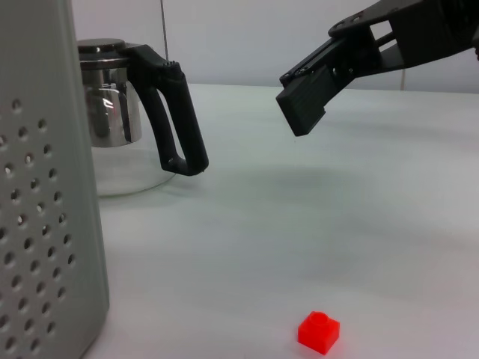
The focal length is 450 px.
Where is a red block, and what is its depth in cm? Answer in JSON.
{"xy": [319, 330], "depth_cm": 22.7}
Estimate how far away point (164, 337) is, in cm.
23.9
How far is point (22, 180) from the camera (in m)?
0.167
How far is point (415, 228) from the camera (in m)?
0.330
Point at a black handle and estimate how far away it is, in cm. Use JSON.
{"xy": [181, 112], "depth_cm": 35.6}
